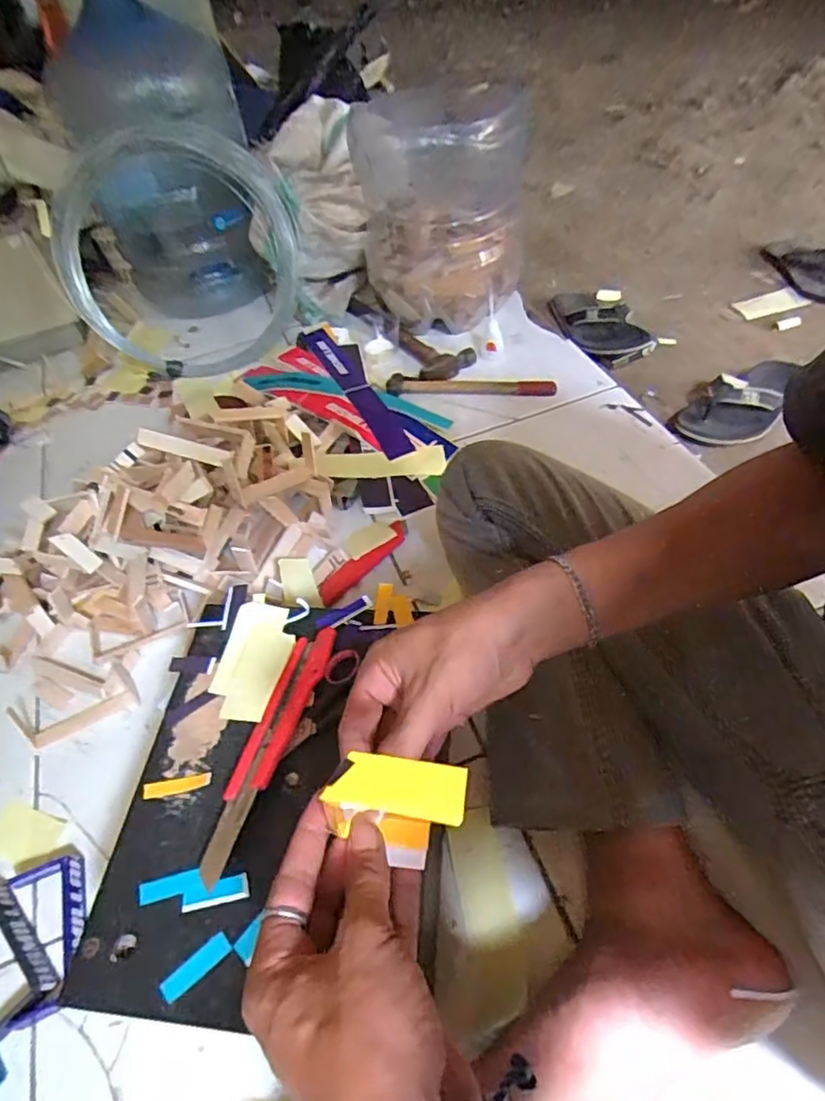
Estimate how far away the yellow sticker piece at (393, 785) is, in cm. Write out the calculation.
Opposite edges: (322, 791), (464, 811)
True span parallel to the image plane: about 5.3 cm
Span in pixels = sqrt((464 - 322)^2 + (811 - 791)^2) = 143 px
Focal length: about 610 px
Distance from the camera = focal length * true span / span in pixels = 610 * 5.3 / 143 = 22.6 cm
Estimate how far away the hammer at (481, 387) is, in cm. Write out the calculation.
Opposite edges: (385, 384), (557, 387)
True span parallel to the image plane: about 24.7 cm
Span in pixels = sqrt((557 - 385)^2 + (387 - 384)^2) = 172 px
Distance from the camera = focal length * true span / span in pixels = 610 * 24.7 / 172 = 87.6 cm
